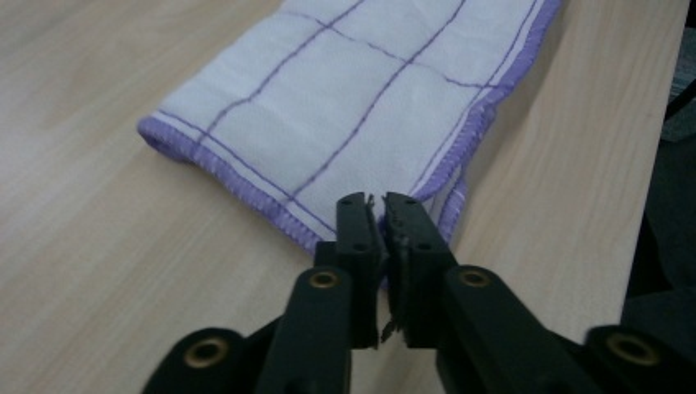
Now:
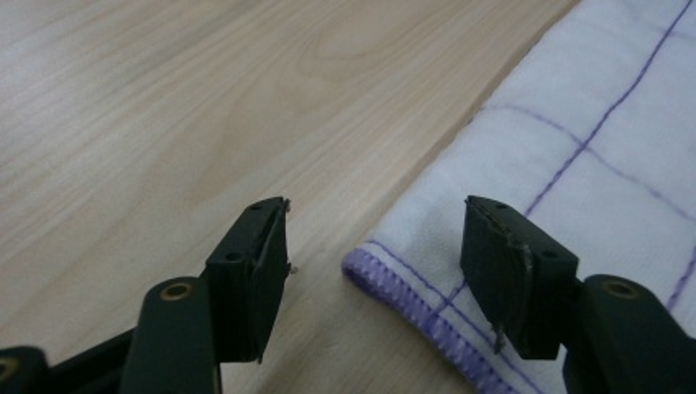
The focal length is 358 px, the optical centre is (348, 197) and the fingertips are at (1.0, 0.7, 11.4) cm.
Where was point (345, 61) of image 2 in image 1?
[174, 18]
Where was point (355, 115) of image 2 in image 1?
[177, 52]
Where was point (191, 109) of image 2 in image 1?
[49, 68]
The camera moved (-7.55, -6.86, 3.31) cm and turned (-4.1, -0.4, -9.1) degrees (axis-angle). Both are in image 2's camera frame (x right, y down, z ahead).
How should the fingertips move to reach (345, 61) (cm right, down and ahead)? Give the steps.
Match in image 1: (174, 18)
Lens distortion: small
Corrected for the turn = (174, 18) rotated by (4.1, 0.4, 9.1) degrees = (203, -41)
Disparity in x = 203 - 345 = -142 px
Pixels from centre = 203 - 348 = -145 px
Depth = (focal length * move right - pixels from centre * move ahead) / disparity = (358 * (-7.55) - (-145) * 3.31) / (-142) = (-2702.9 - (-479.95)) / (-142) = -2222.95 / (-142) = 15.7 cm
Right of the camera = (x - centre x) * depth / focal length = (345 - 348) * 15.7 / 358 = -0.1 cm
Down from the camera = (y - centre y) * depth / focal length = (61 - 197) * 15.7 / 358 = -6.0 cm
From the fingertips = (right, down, depth) - fingertips = (-0.1, -6.0, 15.7) - (1.0, 0.7, 11.4) = (-1.1, -6.7, 4.3) cm
Between the fingers? no
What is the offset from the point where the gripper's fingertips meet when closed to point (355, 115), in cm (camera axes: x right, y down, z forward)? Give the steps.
Match in image 1: (177, 52)
Lens distortion: small
Corrected for the turn = (177, 52) rotated by (4.1, 0.4, 9.1) degrees = (202, -4)
Disparity in x = 202 - 355 = -153 px
Pixels from centre = 202 - 348 = -146 px
Depth = (focal length * move right - pixels from centre * move ahead) / disparity = (358 * (-7.55) - (-146) * 3.31) / (-153) = (-2702.9 - (-483.26)) / (-153) = -2219.64 / (-153) = 14.5 cm
Right of the camera = (x - centre x) * depth / focal length = (355 - 348) * 14.5 / 358 = 0.3 cm
Down from the camera = (y - centre y) * depth / focal length = (115 - 197) * 14.5 / 358 = -3.3 cm
From the fingertips = (right, down, depth) - fingertips = (0.3, -3.3, 14.5) - (1.0, 0.7, 11.4) = (-0.7, -4.0, 3.1) cm
Between the fingers? no
